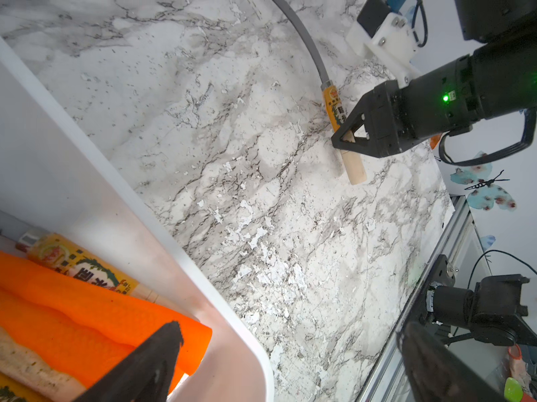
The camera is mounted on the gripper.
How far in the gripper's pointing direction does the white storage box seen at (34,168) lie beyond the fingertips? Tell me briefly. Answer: Still 3.9 inches.
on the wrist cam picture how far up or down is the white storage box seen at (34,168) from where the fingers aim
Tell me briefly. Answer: Nudge it 1.4 inches up.
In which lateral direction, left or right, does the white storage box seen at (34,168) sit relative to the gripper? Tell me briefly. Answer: Easy: left.
